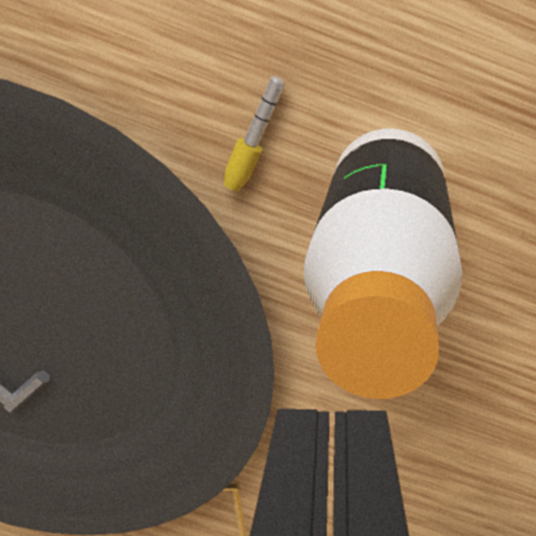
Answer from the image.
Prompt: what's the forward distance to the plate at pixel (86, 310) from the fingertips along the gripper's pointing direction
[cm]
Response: About 17.1 centimeters, forward only.

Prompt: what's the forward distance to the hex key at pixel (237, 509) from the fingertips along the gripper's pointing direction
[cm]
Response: About 16.5 centimeters, forward only.

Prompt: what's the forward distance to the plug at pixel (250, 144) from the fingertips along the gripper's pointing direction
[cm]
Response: About 15.8 centimeters, forward only.

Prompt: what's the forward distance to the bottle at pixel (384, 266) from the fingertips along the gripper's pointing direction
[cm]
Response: About 5.5 centimeters, forward only.

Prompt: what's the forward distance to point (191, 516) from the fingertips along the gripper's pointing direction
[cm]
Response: About 17.2 centimeters, forward only.

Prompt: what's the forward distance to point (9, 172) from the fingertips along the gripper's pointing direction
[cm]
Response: About 16.9 centimeters, forward only.

